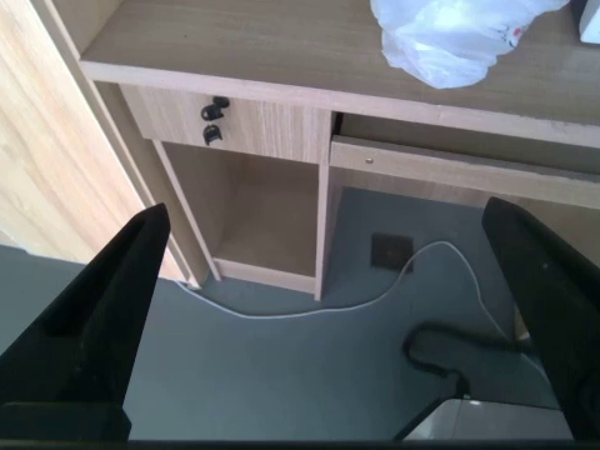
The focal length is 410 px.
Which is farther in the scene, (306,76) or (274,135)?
(274,135)

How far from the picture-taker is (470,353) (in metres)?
1.03

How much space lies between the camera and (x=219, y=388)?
994 millimetres

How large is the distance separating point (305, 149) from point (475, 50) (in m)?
0.24

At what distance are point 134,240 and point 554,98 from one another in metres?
0.51

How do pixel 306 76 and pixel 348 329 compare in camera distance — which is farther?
pixel 348 329

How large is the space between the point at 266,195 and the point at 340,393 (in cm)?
54.2

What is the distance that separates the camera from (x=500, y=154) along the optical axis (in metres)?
0.55

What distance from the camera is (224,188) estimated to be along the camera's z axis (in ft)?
3.32

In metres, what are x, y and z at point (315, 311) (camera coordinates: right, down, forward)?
(0.041, 0.231, 1.093)

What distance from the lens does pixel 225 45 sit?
520 millimetres

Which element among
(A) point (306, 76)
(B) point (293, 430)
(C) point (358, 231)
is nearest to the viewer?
(A) point (306, 76)

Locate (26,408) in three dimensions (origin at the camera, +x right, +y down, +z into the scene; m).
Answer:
(-0.043, 0.029, 0.062)

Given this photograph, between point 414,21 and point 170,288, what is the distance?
939 mm

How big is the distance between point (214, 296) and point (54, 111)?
660 mm

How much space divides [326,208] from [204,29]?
0.35 m

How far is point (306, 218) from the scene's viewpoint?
43.13 inches

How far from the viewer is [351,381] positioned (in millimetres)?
1002

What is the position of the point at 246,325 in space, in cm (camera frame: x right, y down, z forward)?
(-14.1, 26.6, 107.7)

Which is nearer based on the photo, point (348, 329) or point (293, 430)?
point (293, 430)

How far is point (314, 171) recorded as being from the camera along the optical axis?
1.17 meters

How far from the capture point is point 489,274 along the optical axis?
1.15m

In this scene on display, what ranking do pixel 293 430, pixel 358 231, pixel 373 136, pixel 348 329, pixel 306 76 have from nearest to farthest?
pixel 306 76, pixel 373 136, pixel 293 430, pixel 348 329, pixel 358 231
